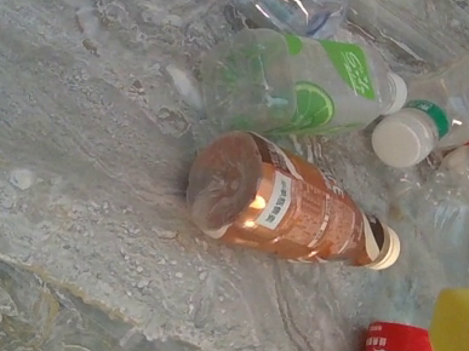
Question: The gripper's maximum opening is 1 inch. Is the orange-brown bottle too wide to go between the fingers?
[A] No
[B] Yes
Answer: [B] Yes

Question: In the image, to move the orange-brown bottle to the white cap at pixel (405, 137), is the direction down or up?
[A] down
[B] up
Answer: [B] up

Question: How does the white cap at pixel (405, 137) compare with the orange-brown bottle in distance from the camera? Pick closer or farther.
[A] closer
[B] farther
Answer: [B] farther

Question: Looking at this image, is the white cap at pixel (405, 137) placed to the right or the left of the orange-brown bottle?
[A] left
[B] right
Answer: [B] right

